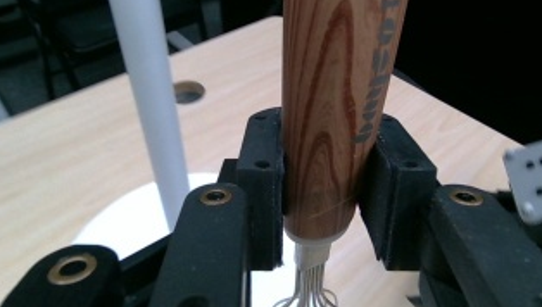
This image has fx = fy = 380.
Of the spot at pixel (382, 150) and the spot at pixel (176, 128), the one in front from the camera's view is the spot at pixel (382, 150).
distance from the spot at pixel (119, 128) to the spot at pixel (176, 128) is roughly 27.4 cm
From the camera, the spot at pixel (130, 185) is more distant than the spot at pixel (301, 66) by 30.8 cm.
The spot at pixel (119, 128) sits 44.2 cm from the camera.
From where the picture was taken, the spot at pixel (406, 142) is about 9.1 cm away.
